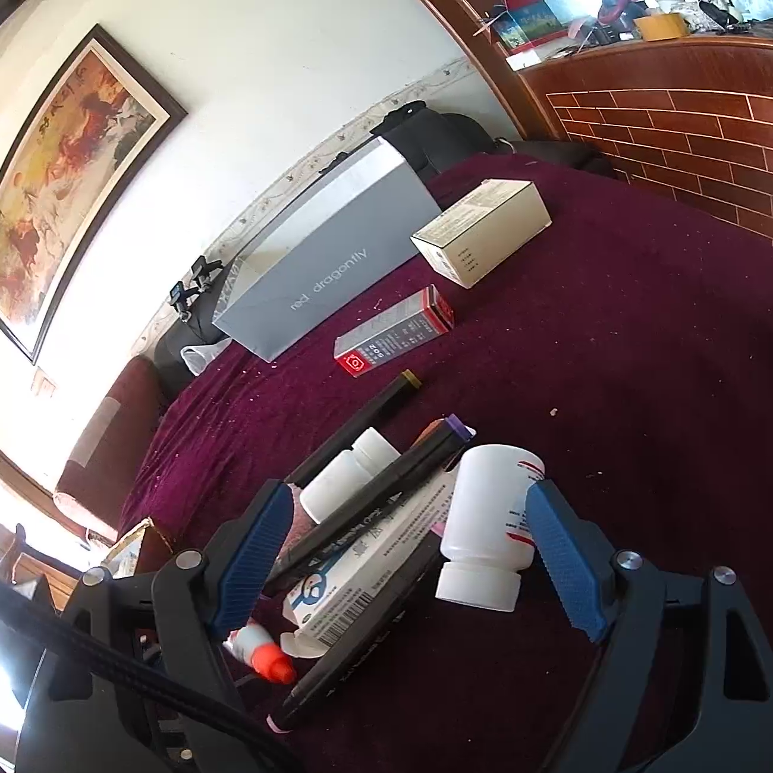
Prompt: How far is the white pill bottle at (489, 524) from the white-and-blue carton at (361, 577)? A rough figure will do.
Response: around 3 in

Prompt: How far is the grey box at (332, 256) from the maroon-clothed table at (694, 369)? A rough figure will do.
Response: around 14 in

Prompt: How far is the purple-capped marker at (376, 494) from the red-ended packet at (394, 339)? A rough figure will do.
Response: around 5 in

Prompt: Which one's further back, the cream carton at (480, 232) or the white pill bottle?
Response: the cream carton

Prompt: Does the red-ended packet stretch wider than 0.77 in?
Response: yep

Prompt: Sanity check: how long is the red-ended packet really? A rough figure will do.
Response: around 4 in

Prompt: Need to know the nearer one: the grey box or the purple-capped marker.
Response: the purple-capped marker

